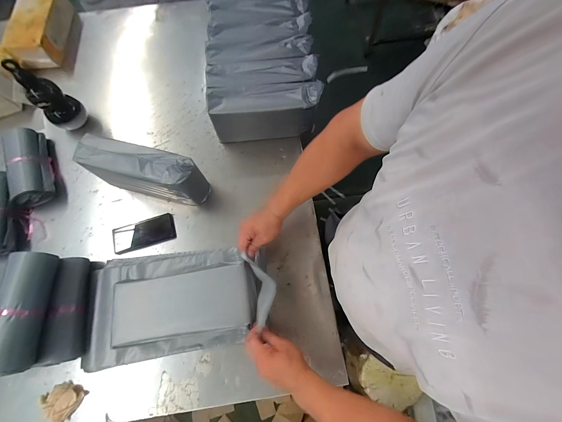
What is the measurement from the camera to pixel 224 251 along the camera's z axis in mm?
664

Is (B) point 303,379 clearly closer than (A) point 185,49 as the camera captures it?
Yes

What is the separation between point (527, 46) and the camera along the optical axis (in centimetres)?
18.9

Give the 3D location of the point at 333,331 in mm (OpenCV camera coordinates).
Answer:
(131, 304, 624)

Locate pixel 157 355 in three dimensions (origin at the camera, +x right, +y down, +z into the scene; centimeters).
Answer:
(-30.0, 35.0, 59.9)

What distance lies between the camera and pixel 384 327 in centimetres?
32.0

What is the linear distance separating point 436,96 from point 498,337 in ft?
0.706

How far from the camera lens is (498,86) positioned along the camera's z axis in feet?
0.650

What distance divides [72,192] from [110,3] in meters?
1.698

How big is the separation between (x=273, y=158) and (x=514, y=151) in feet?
2.089

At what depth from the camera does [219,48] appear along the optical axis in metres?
0.747

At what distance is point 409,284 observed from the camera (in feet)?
0.886

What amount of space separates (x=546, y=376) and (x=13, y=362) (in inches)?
32.49

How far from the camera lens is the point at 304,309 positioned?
643 millimetres

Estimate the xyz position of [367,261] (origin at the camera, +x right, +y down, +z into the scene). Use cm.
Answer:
(11.8, 6.9, 33.8)

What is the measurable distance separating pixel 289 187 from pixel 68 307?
0.606 meters

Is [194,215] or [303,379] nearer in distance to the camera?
[303,379]

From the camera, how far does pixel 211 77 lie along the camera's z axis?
27.75 inches

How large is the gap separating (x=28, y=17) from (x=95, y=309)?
1.142m

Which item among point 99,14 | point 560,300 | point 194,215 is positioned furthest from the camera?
point 99,14

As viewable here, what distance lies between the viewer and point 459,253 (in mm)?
211

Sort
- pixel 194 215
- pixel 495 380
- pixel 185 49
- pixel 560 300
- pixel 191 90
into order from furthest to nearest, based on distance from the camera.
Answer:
pixel 185 49 > pixel 191 90 > pixel 194 215 > pixel 495 380 > pixel 560 300

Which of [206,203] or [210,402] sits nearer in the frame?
[210,402]
